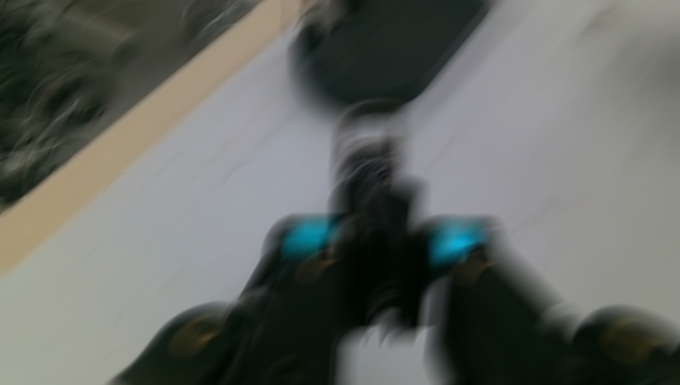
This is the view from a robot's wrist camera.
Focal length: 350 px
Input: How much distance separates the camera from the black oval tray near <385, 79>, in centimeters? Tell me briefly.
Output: 36.8 cm.
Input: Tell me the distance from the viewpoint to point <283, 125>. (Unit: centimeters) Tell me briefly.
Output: About 35.4 cm.
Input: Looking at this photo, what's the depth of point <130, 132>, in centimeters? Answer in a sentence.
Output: It's about 39.4 cm away.
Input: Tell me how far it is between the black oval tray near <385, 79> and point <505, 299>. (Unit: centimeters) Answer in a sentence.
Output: I'd say 33.6 cm.
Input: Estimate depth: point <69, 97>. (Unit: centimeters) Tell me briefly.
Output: 129.0 cm, roughly.
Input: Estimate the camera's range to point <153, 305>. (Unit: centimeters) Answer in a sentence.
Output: The camera is 28.4 cm from point <153, 305>.
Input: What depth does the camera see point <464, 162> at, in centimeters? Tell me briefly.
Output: Maybe 32.0 cm.
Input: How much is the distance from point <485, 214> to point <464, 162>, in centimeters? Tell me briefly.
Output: Close to 5.2 cm.
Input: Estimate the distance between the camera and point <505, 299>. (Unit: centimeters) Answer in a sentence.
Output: I'd say 6.3 cm.
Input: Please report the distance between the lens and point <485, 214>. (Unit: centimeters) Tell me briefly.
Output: Around 29.6 cm.
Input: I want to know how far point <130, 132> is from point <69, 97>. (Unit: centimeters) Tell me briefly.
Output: Approximately 121.8 cm.
